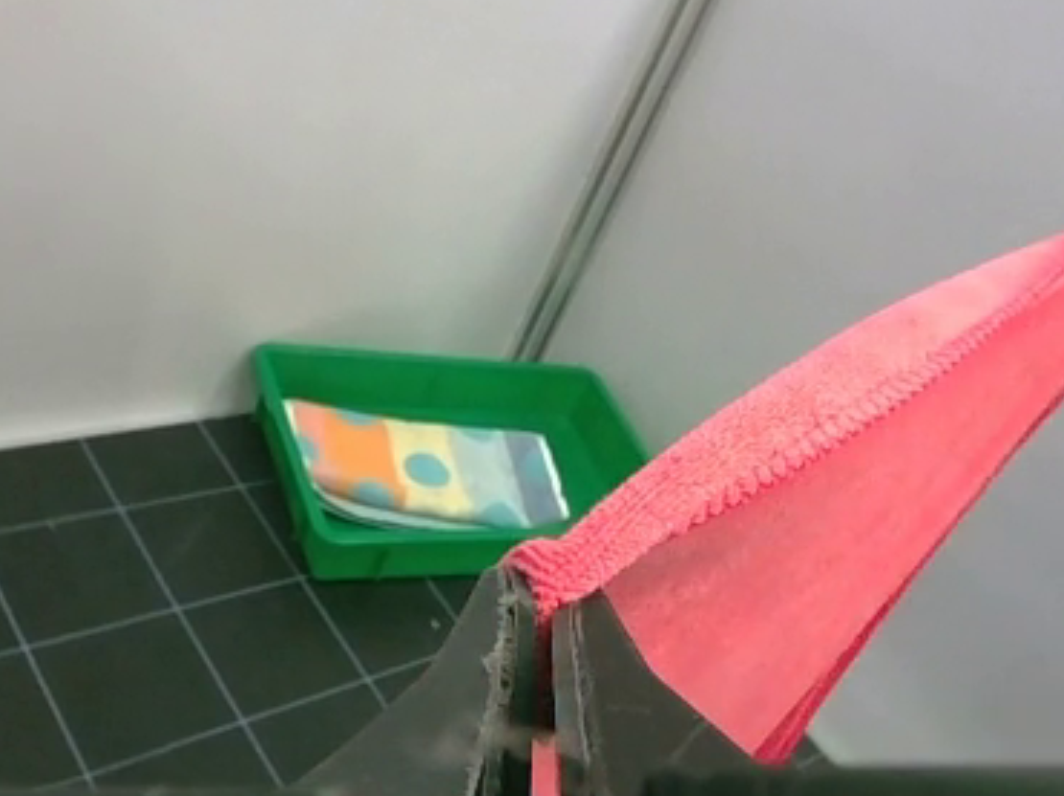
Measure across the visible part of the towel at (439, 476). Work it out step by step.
True size ~ 23.7 cm
Endpoints: (304, 458), (561, 493)
Size in the image = sqrt((561 - 304)**2 + (493 - 458)**2) = 259 px
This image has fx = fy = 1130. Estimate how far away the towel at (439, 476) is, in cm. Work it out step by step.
Distance = focal length * true size / size in the image = 1130 * 23.7 / 259 = 103.4 cm
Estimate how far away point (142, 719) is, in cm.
75.1
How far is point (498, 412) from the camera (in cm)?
116.5
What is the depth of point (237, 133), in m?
0.839
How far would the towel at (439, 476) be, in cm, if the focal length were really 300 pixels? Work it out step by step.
Distance = focal length * true size / size in the image = 300 * 23.7 / 259 = 27.5 cm
